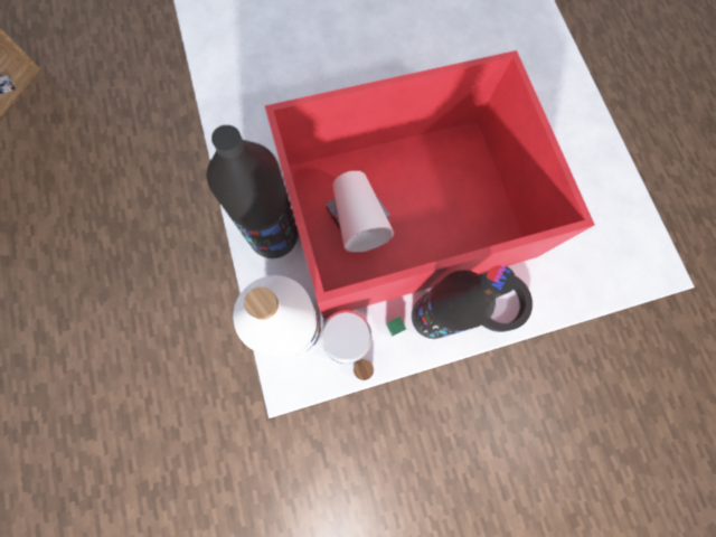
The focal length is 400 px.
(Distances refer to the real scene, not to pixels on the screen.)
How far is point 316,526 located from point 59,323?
121.3cm

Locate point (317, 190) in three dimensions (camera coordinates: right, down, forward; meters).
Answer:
(-0.074, -0.142, 0.738)

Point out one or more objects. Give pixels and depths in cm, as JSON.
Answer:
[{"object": "bottle", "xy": [252, 192], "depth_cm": 47.0}, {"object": "can", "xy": [346, 337], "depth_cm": 57.1}]

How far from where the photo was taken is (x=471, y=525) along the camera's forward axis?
56.70 inches

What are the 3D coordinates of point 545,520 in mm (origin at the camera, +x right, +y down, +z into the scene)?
(674, 908, 1455)

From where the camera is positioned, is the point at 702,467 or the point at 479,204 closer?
the point at 479,204

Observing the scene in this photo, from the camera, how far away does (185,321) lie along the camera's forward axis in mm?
1564

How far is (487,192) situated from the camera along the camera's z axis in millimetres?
753

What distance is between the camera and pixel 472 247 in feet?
2.380

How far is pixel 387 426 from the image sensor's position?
150.6 cm

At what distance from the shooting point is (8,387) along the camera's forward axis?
147.7 centimetres

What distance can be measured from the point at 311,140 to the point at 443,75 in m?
0.234

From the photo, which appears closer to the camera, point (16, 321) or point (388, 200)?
point (388, 200)

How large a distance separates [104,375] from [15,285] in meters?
0.512

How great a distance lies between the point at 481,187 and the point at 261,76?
1.570 ft

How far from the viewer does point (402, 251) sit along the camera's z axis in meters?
0.718

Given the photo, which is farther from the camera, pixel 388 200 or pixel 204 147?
pixel 204 147

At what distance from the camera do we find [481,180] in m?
0.758
